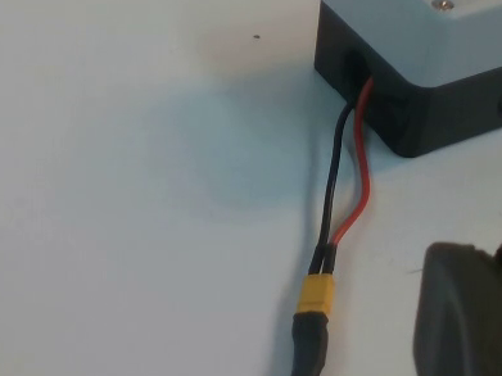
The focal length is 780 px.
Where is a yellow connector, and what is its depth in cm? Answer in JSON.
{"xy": [319, 286], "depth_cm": 25.3}
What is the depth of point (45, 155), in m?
0.314
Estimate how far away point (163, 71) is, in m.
0.353
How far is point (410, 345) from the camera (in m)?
0.246
